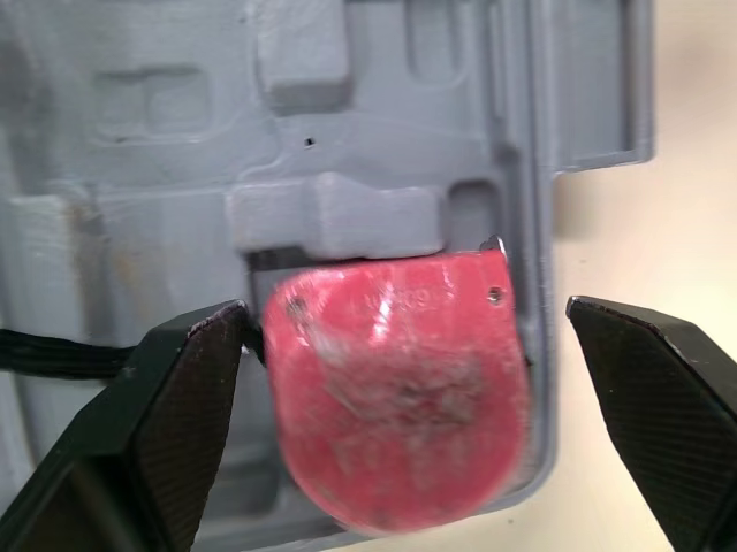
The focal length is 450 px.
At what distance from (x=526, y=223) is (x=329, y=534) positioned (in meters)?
0.085

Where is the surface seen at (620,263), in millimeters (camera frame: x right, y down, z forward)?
(70, -4, 125)

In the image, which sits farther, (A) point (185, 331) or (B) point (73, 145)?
(B) point (73, 145)

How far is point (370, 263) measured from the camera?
97mm

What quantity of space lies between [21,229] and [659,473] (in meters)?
0.124

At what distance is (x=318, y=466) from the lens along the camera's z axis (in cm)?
8.7

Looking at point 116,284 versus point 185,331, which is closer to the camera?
point 185,331

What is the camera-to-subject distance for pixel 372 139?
0.107 meters

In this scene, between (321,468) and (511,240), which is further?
(511,240)

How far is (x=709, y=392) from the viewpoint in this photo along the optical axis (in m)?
0.061

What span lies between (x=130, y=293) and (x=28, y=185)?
0.096 ft

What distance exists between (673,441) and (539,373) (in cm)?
4.3

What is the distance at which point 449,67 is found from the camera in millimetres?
109

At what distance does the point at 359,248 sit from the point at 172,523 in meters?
0.062

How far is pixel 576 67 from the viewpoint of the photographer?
10.0cm

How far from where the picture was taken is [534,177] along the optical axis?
0.105 metres

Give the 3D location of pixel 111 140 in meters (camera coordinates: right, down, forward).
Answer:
(-0.058, -0.030, 0.100)

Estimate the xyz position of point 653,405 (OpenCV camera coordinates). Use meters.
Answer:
(0.046, 0.021, 0.071)

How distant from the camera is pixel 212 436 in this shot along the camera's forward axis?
7.7cm

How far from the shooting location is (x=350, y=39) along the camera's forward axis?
10.4 centimetres

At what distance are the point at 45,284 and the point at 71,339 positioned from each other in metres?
0.012
